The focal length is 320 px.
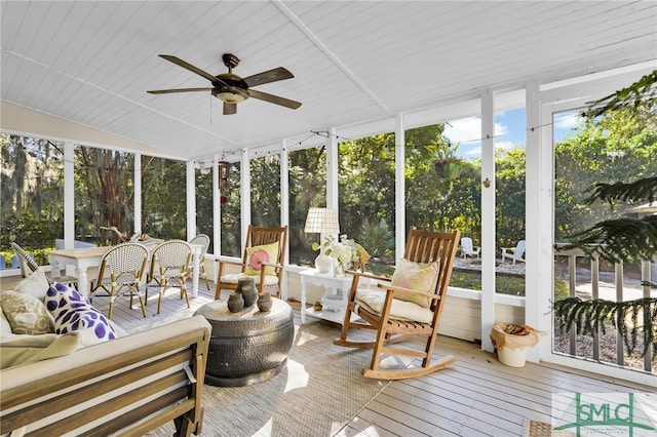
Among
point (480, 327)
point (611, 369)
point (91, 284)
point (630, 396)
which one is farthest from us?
point (91, 284)

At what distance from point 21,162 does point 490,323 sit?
21.4 feet

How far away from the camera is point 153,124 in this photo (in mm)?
4816

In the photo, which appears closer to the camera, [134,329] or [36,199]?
[134,329]

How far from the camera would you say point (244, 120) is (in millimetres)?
4324

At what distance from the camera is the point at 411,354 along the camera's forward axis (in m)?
2.55

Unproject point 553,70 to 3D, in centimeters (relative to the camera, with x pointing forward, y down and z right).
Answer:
(264, -123, 186)

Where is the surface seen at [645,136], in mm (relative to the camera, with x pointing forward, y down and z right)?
(2416, -617, 2393)

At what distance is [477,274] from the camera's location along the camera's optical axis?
3238 millimetres

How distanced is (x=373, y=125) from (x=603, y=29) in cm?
226

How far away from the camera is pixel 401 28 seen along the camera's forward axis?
2.33 m

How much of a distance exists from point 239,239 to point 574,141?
483 centimetres

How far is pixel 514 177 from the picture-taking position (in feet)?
9.79

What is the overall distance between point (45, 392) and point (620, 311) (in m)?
1.70

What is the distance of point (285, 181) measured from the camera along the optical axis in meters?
4.92

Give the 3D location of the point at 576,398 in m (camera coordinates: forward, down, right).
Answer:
(2.18, 1.23, 1.69)

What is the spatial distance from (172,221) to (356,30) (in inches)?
209

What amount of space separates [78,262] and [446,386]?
3985 mm

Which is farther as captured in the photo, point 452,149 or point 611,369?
point 452,149

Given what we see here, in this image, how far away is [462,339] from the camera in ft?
10.6

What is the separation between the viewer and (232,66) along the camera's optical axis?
2.88 metres

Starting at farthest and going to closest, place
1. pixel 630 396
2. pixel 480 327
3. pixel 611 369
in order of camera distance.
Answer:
pixel 480 327
pixel 611 369
pixel 630 396

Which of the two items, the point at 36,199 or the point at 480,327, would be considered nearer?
the point at 480,327
